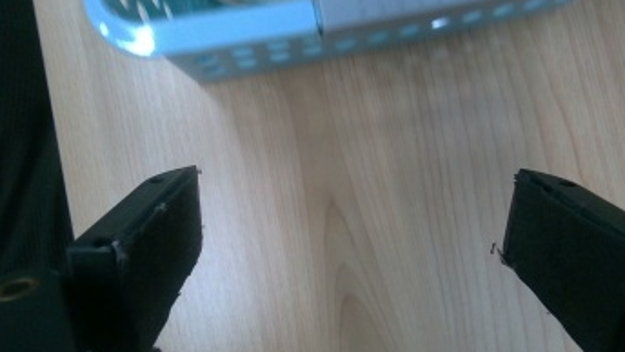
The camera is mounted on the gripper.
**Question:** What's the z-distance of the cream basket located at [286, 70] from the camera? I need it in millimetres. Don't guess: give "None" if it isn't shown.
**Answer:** None

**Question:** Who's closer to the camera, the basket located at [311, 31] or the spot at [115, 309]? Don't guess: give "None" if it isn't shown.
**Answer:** the spot at [115, 309]

